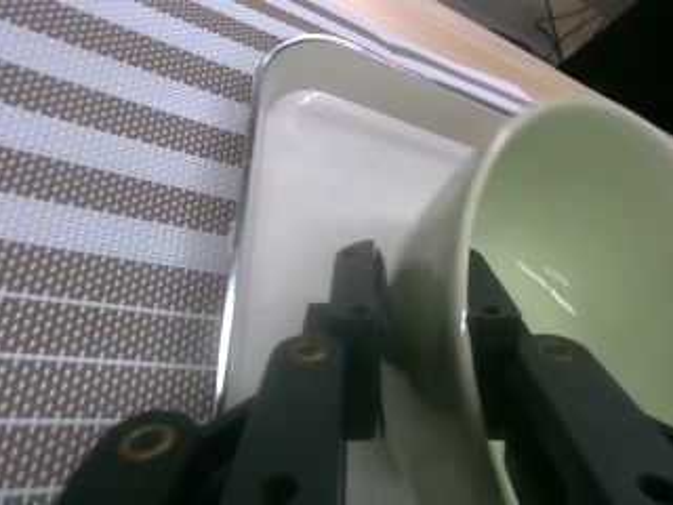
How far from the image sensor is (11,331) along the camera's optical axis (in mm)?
99

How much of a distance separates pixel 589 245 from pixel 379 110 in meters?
0.09

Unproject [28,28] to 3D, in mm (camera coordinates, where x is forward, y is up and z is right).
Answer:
(121, 57, -79)

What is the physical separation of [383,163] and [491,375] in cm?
10.7

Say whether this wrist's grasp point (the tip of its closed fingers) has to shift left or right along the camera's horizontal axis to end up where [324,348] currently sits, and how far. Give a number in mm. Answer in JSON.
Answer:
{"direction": "left", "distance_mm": 18}

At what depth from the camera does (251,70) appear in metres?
0.15

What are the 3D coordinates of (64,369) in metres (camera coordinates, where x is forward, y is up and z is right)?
(0.101, -0.025, -0.058)

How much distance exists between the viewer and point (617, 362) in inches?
6.08

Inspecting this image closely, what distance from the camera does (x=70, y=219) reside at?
111 millimetres

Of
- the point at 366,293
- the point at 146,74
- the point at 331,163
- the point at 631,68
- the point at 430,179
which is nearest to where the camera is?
the point at 366,293

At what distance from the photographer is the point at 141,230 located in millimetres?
118

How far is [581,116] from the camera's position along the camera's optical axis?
11.5 centimetres

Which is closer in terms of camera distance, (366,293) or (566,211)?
(366,293)

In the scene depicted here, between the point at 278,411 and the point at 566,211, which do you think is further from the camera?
the point at 566,211

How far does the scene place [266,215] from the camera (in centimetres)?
13.6

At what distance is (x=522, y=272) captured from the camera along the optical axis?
166mm

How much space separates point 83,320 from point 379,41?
16.7cm

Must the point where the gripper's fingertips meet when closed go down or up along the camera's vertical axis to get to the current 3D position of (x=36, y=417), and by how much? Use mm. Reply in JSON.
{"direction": "down", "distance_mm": 26}

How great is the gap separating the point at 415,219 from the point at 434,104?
48mm

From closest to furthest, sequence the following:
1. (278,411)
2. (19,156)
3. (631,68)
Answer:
(278,411)
(19,156)
(631,68)

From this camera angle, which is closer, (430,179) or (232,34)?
(232,34)

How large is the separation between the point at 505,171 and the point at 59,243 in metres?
0.12

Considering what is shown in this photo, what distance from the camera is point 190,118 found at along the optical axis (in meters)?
0.13

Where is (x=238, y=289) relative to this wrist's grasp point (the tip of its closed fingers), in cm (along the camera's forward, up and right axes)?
(0.6, -0.2, -4.1)

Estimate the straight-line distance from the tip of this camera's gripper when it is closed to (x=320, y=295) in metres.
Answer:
0.03

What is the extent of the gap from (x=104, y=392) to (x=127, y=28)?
0.10 m

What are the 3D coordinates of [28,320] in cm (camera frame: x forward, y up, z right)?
(10.1, -1.5, -6.6)
